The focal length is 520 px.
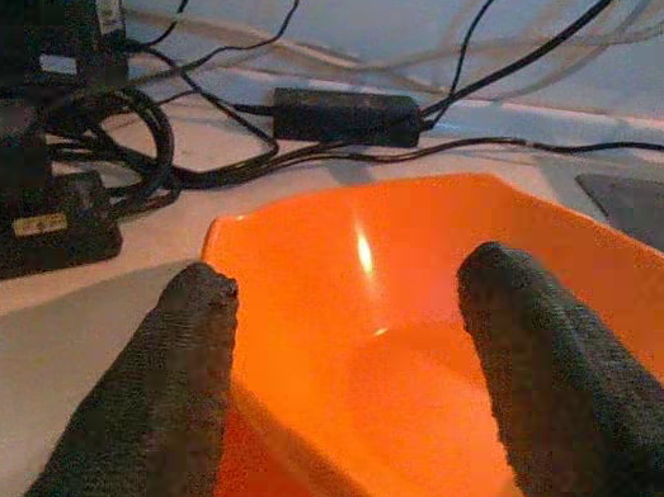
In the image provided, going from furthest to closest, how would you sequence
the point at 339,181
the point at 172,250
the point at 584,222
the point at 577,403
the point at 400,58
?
the point at 400,58 → the point at 339,181 → the point at 172,250 → the point at 584,222 → the point at 577,403

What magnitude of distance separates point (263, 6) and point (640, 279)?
37.6 cm

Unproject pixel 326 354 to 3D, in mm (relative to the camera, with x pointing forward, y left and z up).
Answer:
(210, 2, -44)

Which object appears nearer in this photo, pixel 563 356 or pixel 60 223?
pixel 563 356

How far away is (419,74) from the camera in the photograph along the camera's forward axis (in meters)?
0.469

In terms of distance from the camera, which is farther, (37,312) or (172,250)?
(172,250)

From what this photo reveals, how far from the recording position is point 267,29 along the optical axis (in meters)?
0.460

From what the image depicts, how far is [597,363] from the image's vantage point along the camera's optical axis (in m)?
0.067

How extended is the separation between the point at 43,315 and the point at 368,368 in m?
0.152

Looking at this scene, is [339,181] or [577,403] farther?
[339,181]

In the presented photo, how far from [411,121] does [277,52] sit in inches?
5.41

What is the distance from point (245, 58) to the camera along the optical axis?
0.469 metres

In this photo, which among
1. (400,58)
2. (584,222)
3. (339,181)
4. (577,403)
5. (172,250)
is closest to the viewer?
(577,403)

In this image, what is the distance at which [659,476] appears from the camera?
0.182 ft

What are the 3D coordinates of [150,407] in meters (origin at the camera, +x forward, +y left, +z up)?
(0.062, 0.022, -0.020)

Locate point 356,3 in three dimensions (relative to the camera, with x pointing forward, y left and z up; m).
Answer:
(0.444, -0.020, 0.212)

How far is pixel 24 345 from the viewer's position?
0.711ft

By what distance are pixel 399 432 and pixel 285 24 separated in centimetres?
38.3

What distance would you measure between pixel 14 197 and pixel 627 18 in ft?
1.581

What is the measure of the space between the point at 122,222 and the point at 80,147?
0.289 ft

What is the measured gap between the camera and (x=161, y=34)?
18.08 inches

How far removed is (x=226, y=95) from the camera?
473 mm

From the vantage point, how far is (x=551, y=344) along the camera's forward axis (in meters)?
0.073
